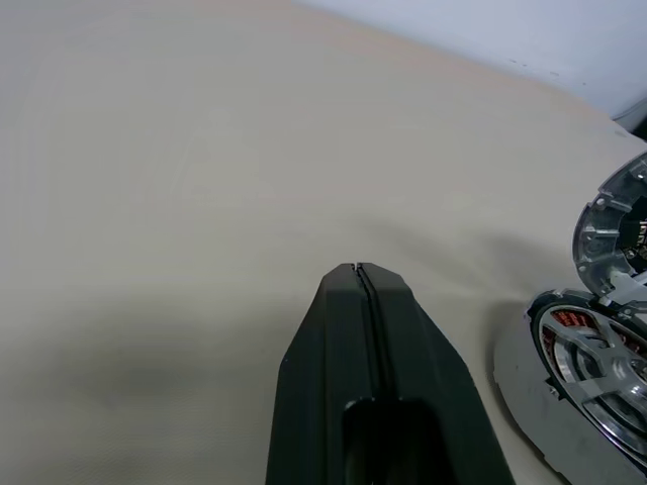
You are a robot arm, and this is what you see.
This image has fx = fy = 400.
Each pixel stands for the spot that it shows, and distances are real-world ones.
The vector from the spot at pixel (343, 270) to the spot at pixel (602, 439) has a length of 0.116 m.
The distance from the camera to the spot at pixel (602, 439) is 0.132 m.
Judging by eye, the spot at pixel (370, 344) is 0.066 m from the camera.
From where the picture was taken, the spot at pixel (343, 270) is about 0.088 m away.
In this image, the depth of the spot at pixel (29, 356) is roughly 0.112 m.
